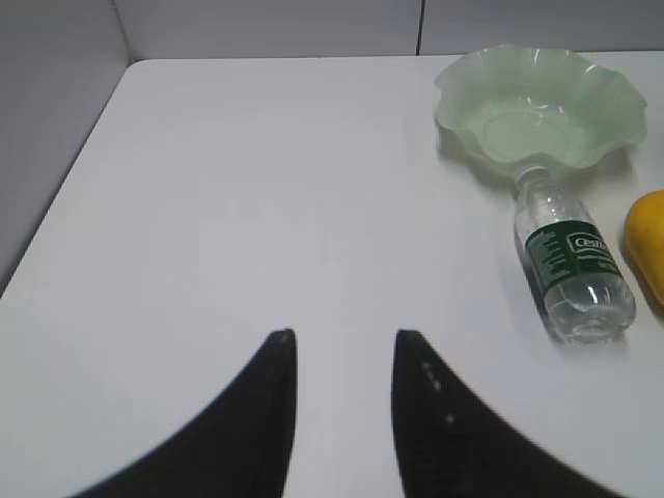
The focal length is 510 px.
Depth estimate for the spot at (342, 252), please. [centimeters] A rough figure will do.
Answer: 45
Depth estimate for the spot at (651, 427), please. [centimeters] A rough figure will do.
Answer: 34
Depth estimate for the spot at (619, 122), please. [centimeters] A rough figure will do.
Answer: 52
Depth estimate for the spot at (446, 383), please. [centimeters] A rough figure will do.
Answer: 9
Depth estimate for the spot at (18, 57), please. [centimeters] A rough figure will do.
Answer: 46
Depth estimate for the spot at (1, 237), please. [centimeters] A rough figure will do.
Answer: 43
